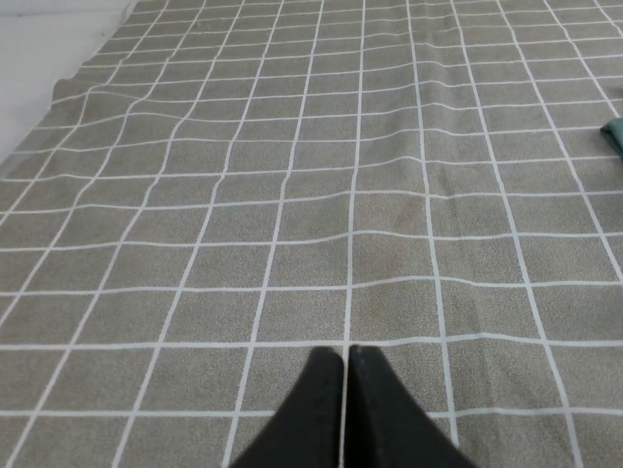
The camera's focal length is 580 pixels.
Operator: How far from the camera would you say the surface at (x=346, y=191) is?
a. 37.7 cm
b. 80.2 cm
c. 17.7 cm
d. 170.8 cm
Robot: a
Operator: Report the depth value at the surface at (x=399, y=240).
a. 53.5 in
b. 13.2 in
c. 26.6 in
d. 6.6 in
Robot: b
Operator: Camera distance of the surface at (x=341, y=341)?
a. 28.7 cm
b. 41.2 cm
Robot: a
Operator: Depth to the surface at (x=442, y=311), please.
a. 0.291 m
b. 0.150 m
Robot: a
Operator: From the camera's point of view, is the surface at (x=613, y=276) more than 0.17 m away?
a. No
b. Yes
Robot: b
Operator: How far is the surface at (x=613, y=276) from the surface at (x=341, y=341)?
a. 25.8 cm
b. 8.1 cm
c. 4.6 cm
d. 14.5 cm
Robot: d
